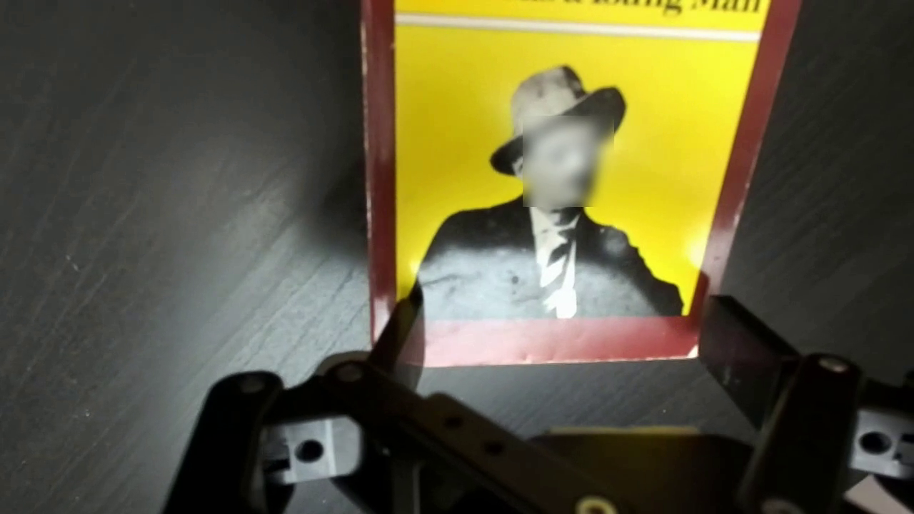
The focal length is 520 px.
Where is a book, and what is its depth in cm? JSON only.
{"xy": [566, 113], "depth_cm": 13.2}
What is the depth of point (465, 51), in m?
0.12
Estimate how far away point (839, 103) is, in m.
0.16
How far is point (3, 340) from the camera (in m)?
0.15
